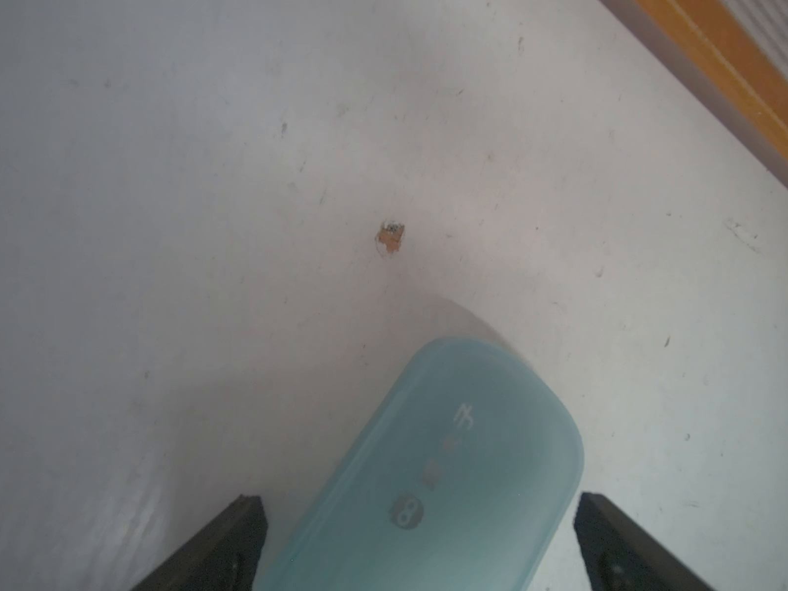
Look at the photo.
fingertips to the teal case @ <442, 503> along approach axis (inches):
0.4
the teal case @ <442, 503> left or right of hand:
right
